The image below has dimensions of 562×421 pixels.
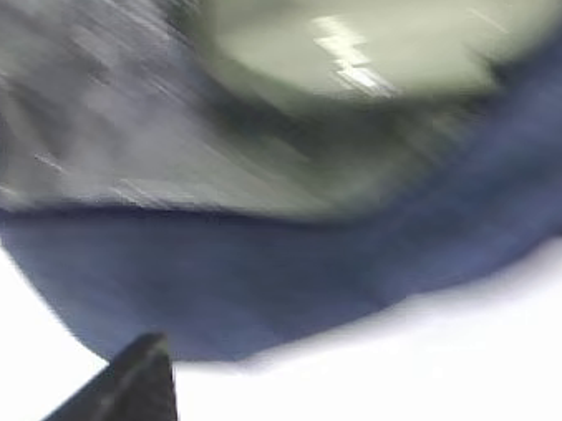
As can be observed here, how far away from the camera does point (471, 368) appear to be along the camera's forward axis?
35.4 cm

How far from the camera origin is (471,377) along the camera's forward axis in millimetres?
353

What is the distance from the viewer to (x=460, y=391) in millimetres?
353

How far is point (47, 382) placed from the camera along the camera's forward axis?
0.446m

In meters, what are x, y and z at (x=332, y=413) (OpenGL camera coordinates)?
(0.024, -0.096, -0.383)

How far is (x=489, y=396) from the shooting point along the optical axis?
344mm

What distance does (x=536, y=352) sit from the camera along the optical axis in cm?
34.1

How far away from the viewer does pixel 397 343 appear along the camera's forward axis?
37.9 centimetres

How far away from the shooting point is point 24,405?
450mm

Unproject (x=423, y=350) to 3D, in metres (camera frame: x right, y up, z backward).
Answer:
(0.066, -0.065, -0.371)

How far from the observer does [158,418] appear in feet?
0.370
